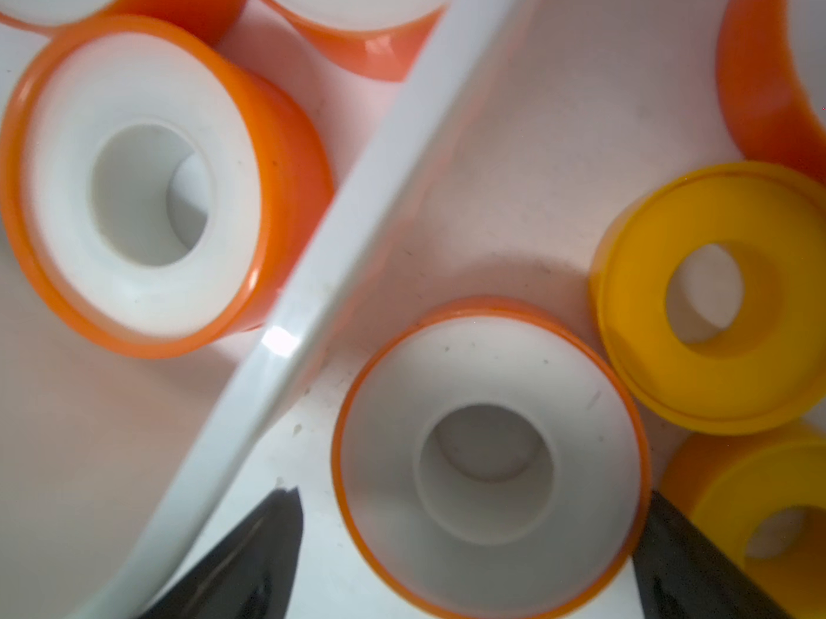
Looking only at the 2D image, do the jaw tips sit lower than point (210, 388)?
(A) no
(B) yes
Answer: (B) yes
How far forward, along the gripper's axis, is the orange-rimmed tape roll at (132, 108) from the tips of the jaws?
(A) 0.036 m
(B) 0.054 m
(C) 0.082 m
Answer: (A) 0.036 m
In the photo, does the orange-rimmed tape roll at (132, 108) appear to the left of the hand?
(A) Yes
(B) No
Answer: (A) Yes
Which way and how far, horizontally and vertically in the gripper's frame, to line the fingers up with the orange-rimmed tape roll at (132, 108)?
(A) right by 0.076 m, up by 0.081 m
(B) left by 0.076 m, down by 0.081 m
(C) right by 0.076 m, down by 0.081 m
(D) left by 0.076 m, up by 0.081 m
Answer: (D) left by 0.076 m, up by 0.081 m
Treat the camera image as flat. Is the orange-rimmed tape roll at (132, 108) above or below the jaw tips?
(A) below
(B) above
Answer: (B) above
